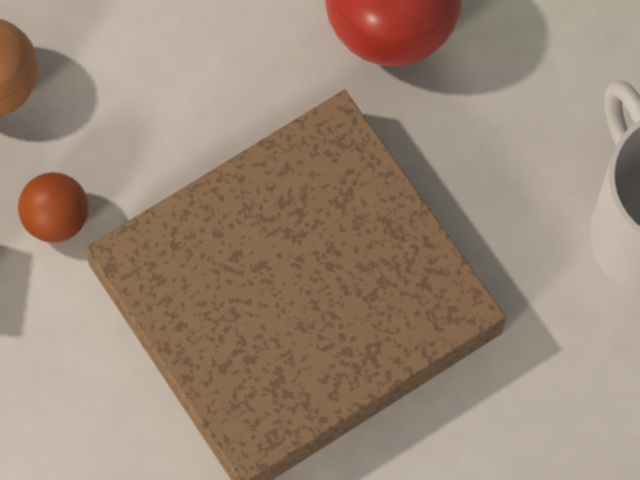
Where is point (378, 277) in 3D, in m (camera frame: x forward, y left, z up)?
(1.476, -0.032, -0.021)

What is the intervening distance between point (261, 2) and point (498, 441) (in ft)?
0.972

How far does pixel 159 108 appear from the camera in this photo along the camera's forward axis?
1.543m

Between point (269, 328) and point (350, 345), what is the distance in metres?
0.046

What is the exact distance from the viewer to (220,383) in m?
1.456

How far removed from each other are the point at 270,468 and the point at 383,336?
9.6 cm

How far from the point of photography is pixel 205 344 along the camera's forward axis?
1462 mm

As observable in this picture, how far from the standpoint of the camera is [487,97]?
5.074ft

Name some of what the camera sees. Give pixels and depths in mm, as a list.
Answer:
- mug [608, 212]: 1449 mm
- box [295, 291]: 1473 mm

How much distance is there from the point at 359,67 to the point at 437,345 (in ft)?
0.610

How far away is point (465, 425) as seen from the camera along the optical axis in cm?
148.4

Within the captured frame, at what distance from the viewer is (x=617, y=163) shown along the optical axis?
147.0 cm

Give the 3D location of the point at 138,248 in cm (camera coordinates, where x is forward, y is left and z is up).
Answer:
(148.0, 10.1, -0.5)

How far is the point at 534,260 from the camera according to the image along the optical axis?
151.5cm

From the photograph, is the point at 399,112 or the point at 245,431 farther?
the point at 399,112

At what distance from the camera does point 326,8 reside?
1525 mm

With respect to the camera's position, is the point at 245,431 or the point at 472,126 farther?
the point at 472,126
